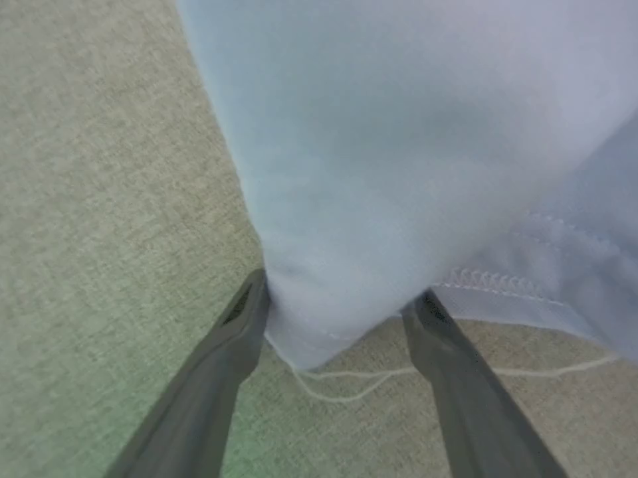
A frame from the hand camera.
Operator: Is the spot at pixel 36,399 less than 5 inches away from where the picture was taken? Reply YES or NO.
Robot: YES
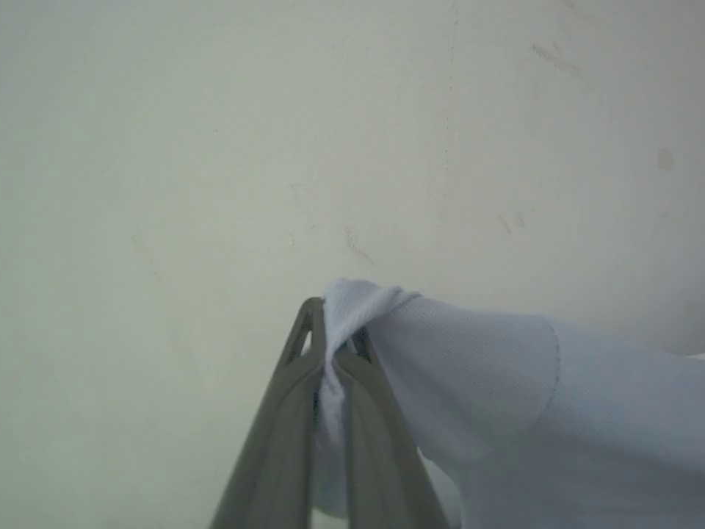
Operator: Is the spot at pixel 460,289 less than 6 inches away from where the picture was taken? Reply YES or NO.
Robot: NO
